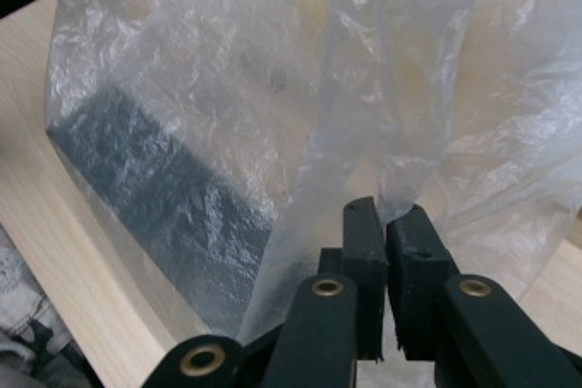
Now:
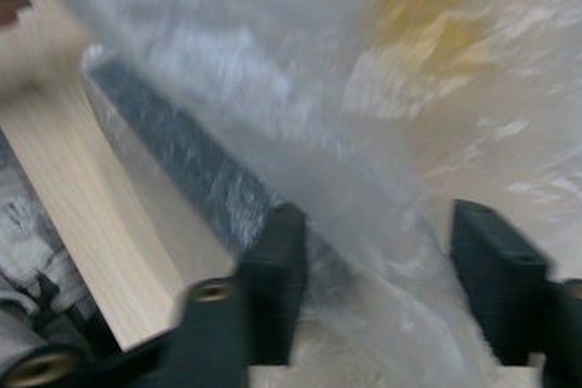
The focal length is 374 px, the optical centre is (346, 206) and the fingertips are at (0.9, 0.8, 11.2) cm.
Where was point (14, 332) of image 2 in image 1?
[12, 385]
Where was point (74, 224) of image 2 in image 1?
[56, 277]
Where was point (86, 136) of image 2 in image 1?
[58, 181]
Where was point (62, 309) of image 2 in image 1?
[58, 350]
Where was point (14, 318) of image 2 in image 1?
[11, 369]
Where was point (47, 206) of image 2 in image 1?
[28, 261]
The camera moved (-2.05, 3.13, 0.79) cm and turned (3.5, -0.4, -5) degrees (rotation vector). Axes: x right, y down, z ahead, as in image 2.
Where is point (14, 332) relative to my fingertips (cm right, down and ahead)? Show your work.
Same point in image 1: (12, 385)
Lens distortion: small
Without the rotation = (12, 385) rotated by (-3.5, 0.4, 5) degrees = (-9, 382)
Disparity in y = 382 - 332 = 50 px
Pixels from centre = 382 - 206 = 176 px
Depth = (focal length · move down - pixels from centre · move ahead) / disparity = (374 · 3.13 - 176 · 0.79) / 50 = (1170.62 - 139.04) / 50 = 1031.58 / 50 = 20.6 cm
Right of the camera ≈ -18.5 cm
Down from the camera ≈ 7.0 cm
From the fingertips = (right, down, depth) - fingertips = (-18.5, 7.0, 20.6) - (0.9, 0.8, 11.2) = (-19.4, 6.2, 9.4) cm
If I closed now, would that point be between the fingertips? no
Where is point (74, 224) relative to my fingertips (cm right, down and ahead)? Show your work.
Same point in image 1: (56, 277)
Lens distortion: small
Without the rotation = (56, 277) rotated by (-3.5, 0.4, 5) degrees = (51, 275)
Disparity in y = 275 - 224 = 51 px
Pixels from centre = 275 - 206 = 69 px
Depth = (focal length · move down - pixels from centre · move ahead) / disparity = (374 · 3.13 - 69 · 0.79) / 51 = (1170.62 - 54.51) / 51 = 1116.11 / 51 = 21.9 cm
Right of the camera ≈ -16.1 cm
Down from the camera ≈ 1.0 cm
From the fingertips = (right, down, depth) - fingertips = (-16.1, 1.0, 21.9) - (0.9, 0.8, 11.2) = (-17.0, 0.2, 10.7) cm
If I closed now, would that point be between the fingertips? no
